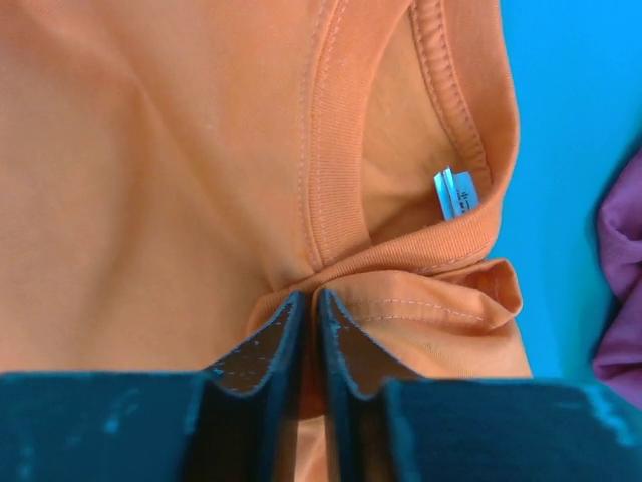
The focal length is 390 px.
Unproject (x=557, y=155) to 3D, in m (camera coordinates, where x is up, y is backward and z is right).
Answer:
(0.041, -0.178, 0.108)

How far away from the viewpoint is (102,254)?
12.9 cm

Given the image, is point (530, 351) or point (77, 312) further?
point (530, 351)

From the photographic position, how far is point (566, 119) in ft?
0.574

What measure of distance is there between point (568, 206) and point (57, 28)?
21.3cm

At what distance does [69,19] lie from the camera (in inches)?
4.39

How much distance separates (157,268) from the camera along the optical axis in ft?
0.446

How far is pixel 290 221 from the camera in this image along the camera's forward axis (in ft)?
0.445

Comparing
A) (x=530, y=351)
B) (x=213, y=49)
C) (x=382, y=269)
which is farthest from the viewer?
(x=530, y=351)

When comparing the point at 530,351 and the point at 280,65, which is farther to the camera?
the point at 530,351

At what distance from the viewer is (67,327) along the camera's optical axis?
0.131 meters

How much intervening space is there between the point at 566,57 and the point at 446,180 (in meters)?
0.084

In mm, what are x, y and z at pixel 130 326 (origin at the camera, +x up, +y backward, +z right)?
(-29, -138, -67)

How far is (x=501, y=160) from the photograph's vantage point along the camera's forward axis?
0.472 feet

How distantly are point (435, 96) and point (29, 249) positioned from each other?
14.9cm

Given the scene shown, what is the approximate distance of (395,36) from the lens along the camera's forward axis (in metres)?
0.140

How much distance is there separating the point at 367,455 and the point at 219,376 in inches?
1.30

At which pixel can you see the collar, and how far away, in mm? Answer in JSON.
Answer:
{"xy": [331, 151], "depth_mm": 135}
